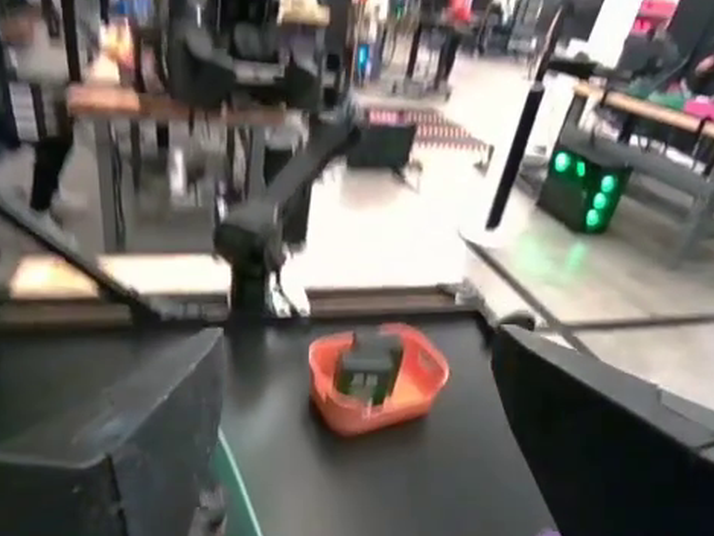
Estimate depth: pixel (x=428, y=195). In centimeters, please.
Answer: around 358.8 cm
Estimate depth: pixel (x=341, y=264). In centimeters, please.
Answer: around 256.3 cm
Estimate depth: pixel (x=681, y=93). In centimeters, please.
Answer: around 332.2 cm
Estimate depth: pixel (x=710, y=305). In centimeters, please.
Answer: around 287.6 cm
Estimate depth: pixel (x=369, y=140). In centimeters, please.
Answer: around 374.5 cm
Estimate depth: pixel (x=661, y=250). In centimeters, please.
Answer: around 343.9 cm
